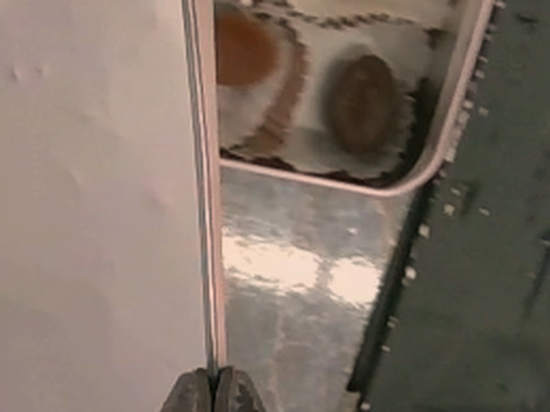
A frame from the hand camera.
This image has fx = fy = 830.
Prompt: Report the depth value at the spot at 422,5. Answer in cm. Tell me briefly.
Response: Roughly 31.2 centimetres from the viewpoint.

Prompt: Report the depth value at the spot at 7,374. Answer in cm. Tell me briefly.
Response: Around 17.4 centimetres.

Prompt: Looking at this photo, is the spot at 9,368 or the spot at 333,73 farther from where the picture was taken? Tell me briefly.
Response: The spot at 333,73, it's more distant.

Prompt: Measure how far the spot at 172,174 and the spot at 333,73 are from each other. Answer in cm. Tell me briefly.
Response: Estimated: 17.5 centimetres.

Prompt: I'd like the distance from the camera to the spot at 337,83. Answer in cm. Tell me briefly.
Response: That's 31.4 centimetres.

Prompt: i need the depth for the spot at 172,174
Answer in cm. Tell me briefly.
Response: About 14.8 centimetres.

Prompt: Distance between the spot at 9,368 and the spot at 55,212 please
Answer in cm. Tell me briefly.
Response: About 3.9 centimetres, straight-line.

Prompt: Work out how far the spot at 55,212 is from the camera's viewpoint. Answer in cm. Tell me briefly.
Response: 16.0 centimetres from the camera.

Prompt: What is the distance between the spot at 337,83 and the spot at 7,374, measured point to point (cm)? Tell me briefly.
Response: It's about 18.0 centimetres.

